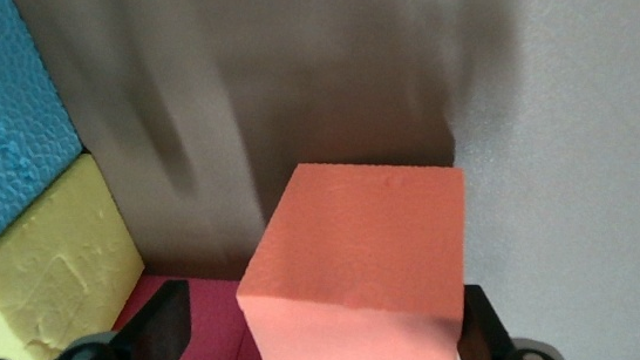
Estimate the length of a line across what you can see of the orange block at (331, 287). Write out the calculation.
True size ≈ 5.9 cm
Opposite edges: (239, 287), (462, 289)
Size in the image = sqrt((462 - 239)^2 + (289 - 287)^2) = 223 px
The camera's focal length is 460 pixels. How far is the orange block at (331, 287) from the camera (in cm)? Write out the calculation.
Distance = focal length * true size / size in the image = 460 * 5.9 / 223 = 12.2 cm
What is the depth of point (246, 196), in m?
0.174
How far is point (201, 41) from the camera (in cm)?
14.0
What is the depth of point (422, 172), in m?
0.153
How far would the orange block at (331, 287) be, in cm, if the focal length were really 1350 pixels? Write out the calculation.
Distance = focal length * true size / size in the image = 1350 * 5.9 / 223 = 35.7 cm
